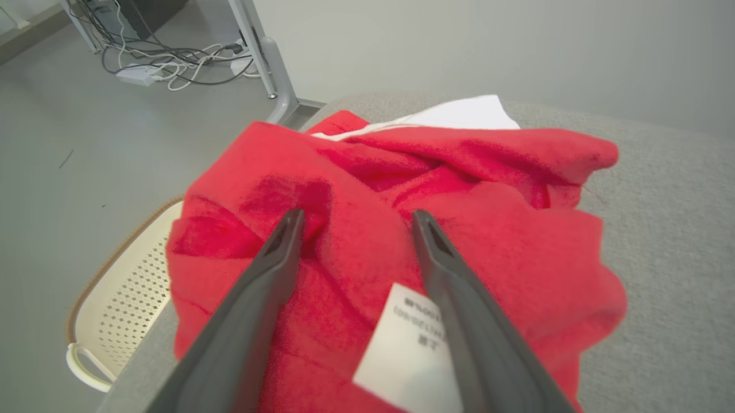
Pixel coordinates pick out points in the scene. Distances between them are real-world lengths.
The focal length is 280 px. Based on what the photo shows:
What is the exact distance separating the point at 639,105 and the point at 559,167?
0.49 meters

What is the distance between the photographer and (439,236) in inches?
3.52

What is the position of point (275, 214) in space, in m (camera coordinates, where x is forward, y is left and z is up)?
(0.109, 0.035, -0.005)

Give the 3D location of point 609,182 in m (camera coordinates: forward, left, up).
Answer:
(0.184, -0.165, 0.013)

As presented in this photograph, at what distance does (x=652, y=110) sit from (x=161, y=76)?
1445mm

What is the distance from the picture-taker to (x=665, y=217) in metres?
0.16

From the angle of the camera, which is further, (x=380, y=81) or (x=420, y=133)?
(x=380, y=81)

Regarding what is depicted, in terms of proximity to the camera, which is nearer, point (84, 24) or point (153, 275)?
point (153, 275)

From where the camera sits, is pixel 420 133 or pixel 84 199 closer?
pixel 420 133

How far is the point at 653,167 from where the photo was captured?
0.620 ft

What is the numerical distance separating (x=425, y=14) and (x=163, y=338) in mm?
548

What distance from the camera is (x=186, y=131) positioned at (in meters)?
0.88

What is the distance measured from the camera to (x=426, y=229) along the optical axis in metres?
0.09

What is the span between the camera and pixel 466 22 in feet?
1.47

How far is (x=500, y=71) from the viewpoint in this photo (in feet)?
1.59

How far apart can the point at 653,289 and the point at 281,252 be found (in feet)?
0.62

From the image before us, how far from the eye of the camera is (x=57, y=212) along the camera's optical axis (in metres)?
0.79
